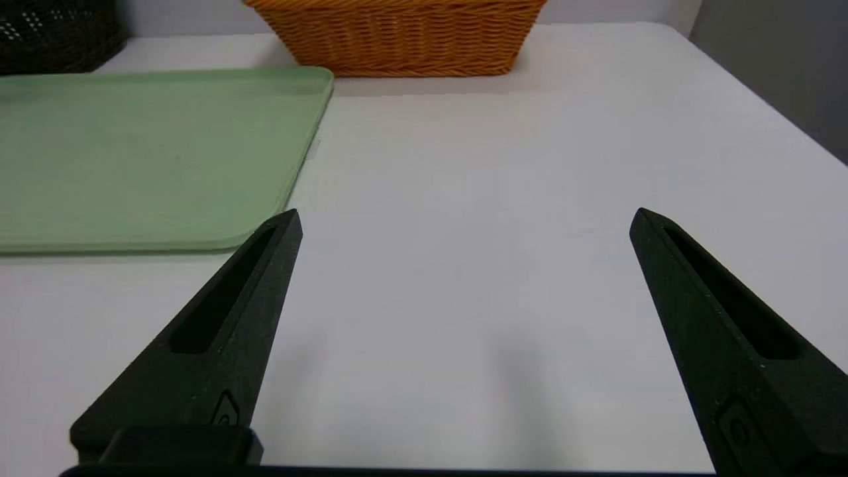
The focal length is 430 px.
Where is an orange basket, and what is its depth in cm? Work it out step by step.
Position in the image: (358, 37)
Edges: (281, 38), (524, 38)
Span in pixels = 524 - 281 = 243 px
Physical span ≈ 23.5 cm
Depth = focal length · physical span / span in pixels = 430 · 23.5 / 243 = 41.6 cm
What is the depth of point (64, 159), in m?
0.349
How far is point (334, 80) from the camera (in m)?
0.449
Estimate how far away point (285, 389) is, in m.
0.199
